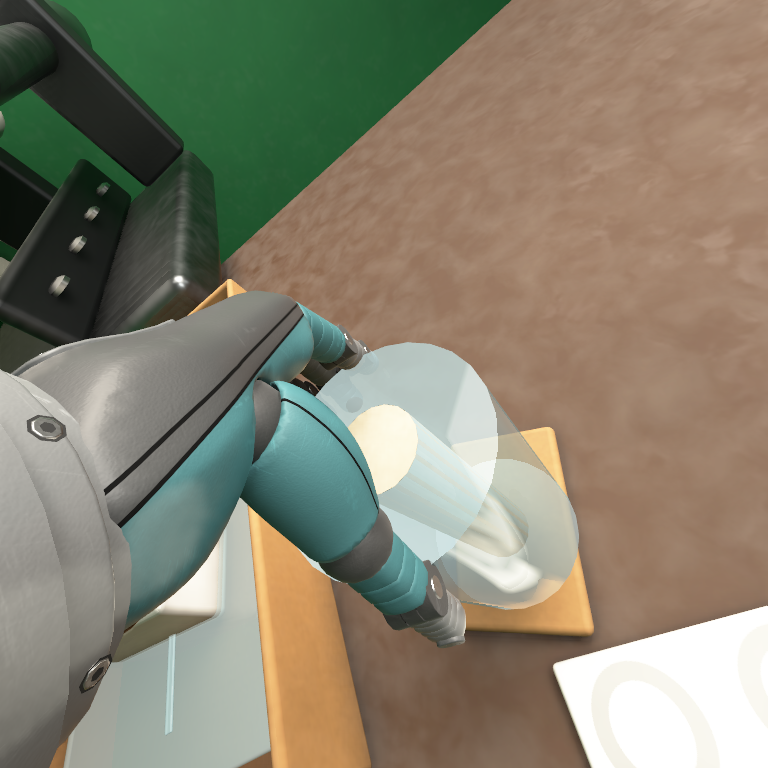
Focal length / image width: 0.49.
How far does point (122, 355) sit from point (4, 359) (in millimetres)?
1590

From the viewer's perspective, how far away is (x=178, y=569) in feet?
0.21

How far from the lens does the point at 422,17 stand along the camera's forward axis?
168.6 cm

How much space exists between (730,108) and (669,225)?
159mm

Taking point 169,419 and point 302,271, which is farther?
point 302,271

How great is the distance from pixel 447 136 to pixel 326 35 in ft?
4.63

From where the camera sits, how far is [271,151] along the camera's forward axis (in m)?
1.85

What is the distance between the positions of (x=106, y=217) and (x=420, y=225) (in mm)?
975

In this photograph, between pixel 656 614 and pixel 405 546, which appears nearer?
pixel 405 546

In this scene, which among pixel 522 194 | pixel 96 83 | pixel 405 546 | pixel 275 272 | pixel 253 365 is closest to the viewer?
pixel 253 365

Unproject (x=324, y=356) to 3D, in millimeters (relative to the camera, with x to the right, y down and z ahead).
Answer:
(-25, -12, 166)

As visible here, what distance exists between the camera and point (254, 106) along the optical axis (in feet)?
5.62

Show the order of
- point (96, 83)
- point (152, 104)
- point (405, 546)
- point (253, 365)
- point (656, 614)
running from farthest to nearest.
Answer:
1. point (152, 104)
2. point (96, 83)
3. point (656, 614)
4. point (405, 546)
5. point (253, 365)

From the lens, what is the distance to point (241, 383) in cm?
8.1

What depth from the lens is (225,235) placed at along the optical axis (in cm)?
203.9

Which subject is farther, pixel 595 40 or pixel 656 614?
pixel 595 40

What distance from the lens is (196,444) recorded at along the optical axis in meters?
0.06

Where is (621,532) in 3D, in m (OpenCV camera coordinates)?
(0.179, 0.112, 0.297)

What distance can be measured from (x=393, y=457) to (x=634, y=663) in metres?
0.24

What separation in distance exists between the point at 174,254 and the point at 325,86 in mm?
1447

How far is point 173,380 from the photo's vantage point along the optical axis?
0.07 metres

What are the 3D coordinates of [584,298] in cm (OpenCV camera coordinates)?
(20.6, -8.8, 40.5)

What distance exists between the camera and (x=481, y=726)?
28.8cm
